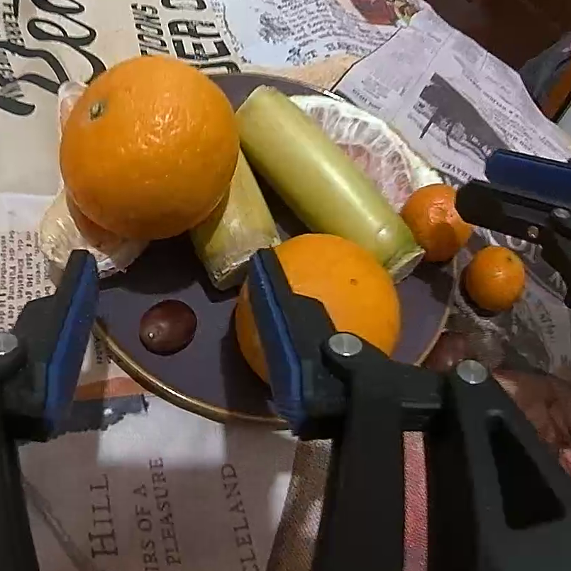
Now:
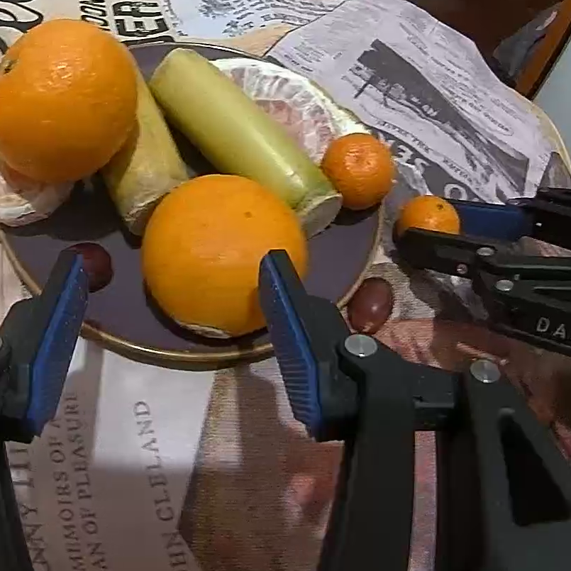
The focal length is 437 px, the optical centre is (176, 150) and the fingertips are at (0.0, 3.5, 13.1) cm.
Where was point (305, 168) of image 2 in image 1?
[393, 224]
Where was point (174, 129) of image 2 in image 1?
[258, 176]
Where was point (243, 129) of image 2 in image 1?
[331, 179]
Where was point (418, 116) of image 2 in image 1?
[478, 158]
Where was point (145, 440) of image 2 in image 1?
[232, 503]
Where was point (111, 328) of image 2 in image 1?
[196, 394]
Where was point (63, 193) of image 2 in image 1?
[144, 244]
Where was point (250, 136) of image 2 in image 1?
[338, 187]
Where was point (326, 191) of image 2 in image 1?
[413, 247]
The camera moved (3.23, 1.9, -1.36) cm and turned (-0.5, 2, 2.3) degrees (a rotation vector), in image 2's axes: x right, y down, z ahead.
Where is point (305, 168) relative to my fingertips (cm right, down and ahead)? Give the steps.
Match in image 1: (393, 224)
Lens distortion: too large to triangulate
Depth: about 18.8 cm
Right of the camera: about 5.7 cm
Down from the camera: about 0.8 cm
Offset = (right, down, depth) - fingertips = (5.7, 0.8, 18.8) - (0.0, 3.5, 13.1) = (5.7, -2.7, 5.7) cm
Is that point where the fingertips would close? no
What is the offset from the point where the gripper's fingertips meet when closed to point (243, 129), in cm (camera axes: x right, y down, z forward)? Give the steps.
Match in image 1: (331, 179)
Lens distortion: too large to triangulate
Depth: about 20.0 cm
Right of the camera = (x - centre x) * depth / focal length = (243 - 176) * 20.0 / 437 = 3.1 cm
Down from the camera = (y - centre y) * depth / focal length = (129 - 150) * 20.0 / 437 = -1.0 cm
Offset = (right, down, depth) - fingertips = (3.1, -1.0, 20.0) - (0.0, 3.5, 13.1) = (3.1, -4.5, 6.9) cm
Is that point where the fingertips would close? no
